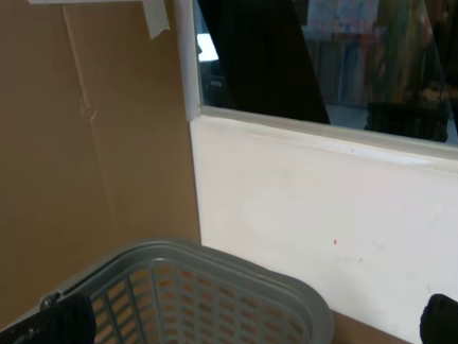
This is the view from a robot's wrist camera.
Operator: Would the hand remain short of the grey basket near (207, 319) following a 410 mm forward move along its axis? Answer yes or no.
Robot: no
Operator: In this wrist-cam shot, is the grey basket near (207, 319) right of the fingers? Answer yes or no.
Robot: no
